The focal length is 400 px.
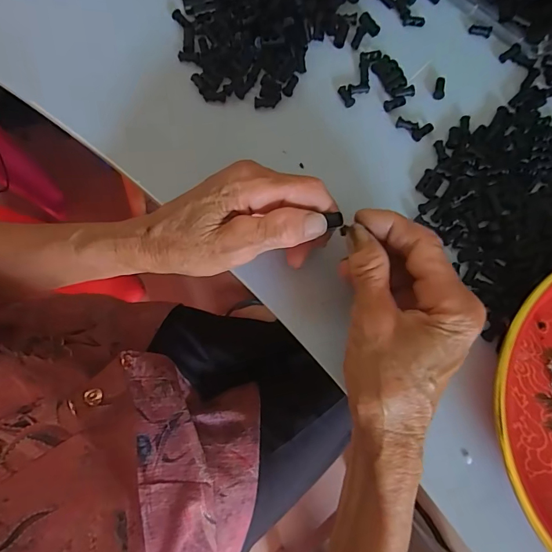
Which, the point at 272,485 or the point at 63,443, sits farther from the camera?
the point at 272,485

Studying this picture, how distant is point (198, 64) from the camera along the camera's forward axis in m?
0.31

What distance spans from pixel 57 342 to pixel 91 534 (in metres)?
0.20

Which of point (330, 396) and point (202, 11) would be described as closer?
point (202, 11)

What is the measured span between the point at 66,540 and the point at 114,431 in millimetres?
130

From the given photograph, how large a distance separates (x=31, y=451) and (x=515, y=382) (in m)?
0.28

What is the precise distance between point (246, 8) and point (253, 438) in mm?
377

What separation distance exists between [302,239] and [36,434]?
0.18 metres

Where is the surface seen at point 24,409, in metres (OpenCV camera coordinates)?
(-0.136, 0.072, 0.215)

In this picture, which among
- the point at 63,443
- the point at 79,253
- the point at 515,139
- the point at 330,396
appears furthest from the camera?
the point at 330,396

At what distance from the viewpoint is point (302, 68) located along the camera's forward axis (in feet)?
1.02

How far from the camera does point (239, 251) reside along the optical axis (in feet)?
0.73

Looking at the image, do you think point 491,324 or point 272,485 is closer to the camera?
point 491,324

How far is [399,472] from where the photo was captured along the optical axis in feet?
0.64

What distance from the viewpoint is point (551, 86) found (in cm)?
30.3

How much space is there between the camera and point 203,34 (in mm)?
316

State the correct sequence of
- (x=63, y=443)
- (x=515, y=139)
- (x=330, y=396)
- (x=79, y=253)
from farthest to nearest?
(x=330, y=396) > (x=515, y=139) > (x=79, y=253) > (x=63, y=443)

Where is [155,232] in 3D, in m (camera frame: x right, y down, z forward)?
(-0.071, -0.025, 0.235)

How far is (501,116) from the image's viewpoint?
0.30 metres

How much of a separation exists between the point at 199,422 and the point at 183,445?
3.7cm

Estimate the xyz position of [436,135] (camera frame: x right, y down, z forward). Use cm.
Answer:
(12.0, -10.4, 29.8)

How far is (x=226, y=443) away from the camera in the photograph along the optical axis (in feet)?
1.30

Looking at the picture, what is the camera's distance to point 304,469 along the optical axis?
43.2 cm
